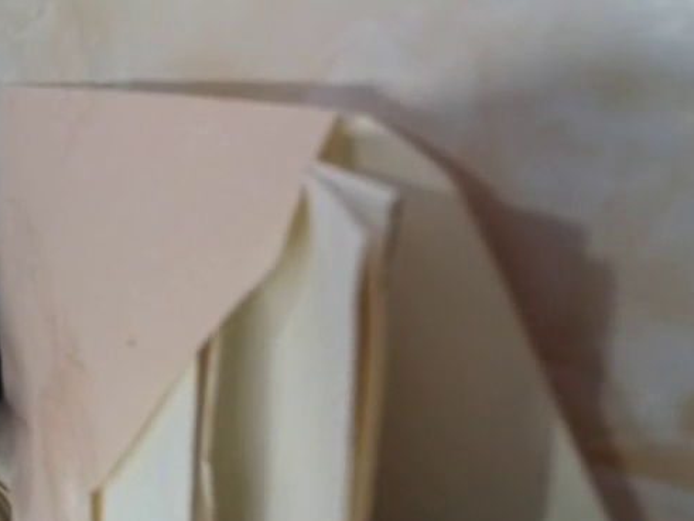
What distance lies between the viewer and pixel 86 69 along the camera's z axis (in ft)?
0.417

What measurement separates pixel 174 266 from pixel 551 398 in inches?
2.59

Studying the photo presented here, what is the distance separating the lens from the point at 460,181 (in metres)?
0.081

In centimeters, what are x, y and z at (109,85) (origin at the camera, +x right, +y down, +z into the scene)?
(-4.2, -3.1, 12.3)

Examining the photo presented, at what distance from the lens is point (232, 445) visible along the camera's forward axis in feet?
0.377

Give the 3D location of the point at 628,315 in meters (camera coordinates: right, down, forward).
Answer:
(0.029, 0.006, 0.071)

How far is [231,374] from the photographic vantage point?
0.368 ft

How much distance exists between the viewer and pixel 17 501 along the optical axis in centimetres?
17.8

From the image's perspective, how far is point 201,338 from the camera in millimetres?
115

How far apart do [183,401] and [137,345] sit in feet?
0.048

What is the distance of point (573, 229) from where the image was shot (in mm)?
73

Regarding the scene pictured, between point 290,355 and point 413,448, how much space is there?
2.3 cm

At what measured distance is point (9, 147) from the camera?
153mm

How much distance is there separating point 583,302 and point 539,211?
0.011 m

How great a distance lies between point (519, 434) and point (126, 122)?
83mm

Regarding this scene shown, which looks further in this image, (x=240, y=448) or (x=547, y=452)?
(x=240, y=448)

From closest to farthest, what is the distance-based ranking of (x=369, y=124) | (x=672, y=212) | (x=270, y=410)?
(x=672, y=212)
(x=369, y=124)
(x=270, y=410)

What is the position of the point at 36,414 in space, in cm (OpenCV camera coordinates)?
(-7.3, 3.6, 15.9)

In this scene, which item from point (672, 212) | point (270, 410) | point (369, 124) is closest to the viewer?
point (672, 212)

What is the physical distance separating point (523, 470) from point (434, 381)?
1.5 centimetres

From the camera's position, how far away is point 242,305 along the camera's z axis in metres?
0.108

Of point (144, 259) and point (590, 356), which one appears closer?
point (590, 356)

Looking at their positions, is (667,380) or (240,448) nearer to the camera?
(667,380)
